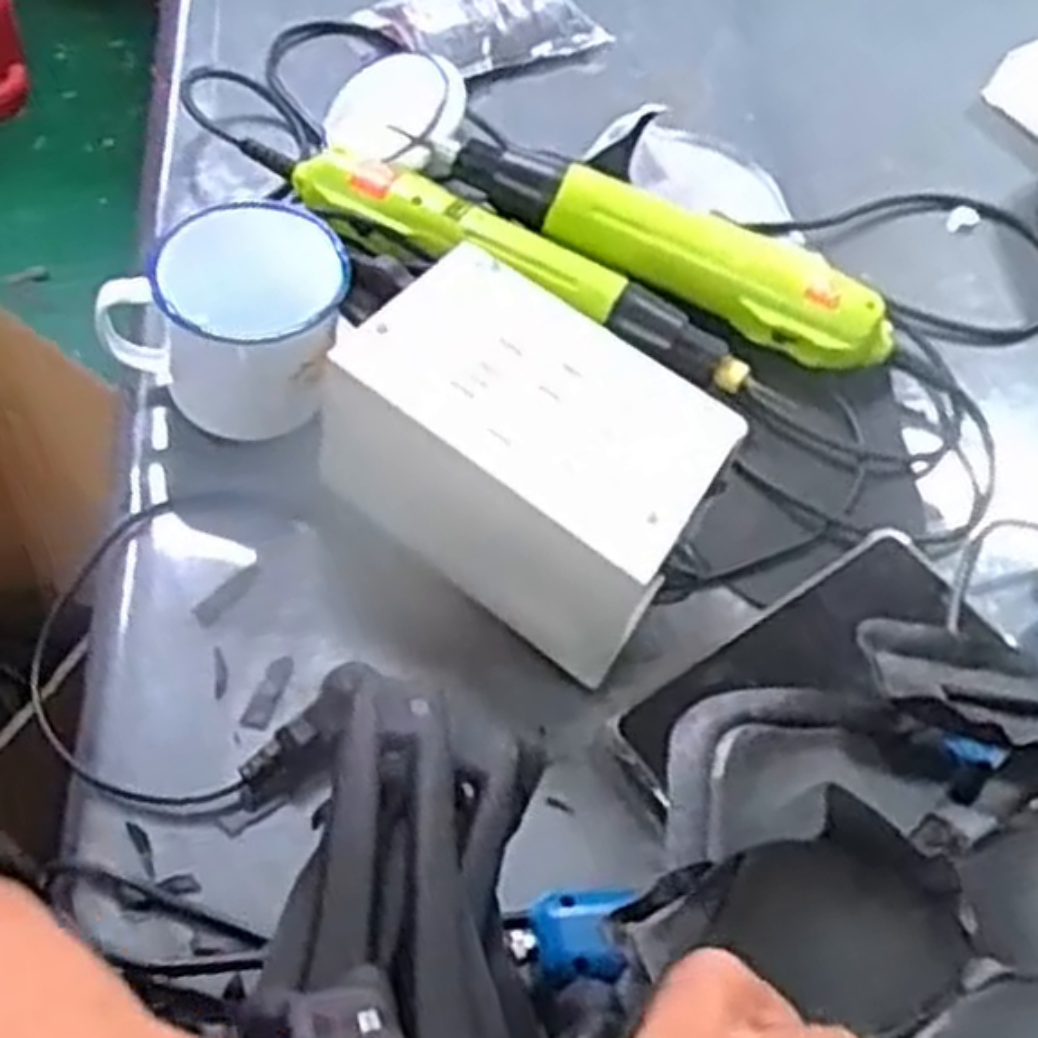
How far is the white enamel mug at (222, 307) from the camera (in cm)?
63.0
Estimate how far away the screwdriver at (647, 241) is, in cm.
66.2
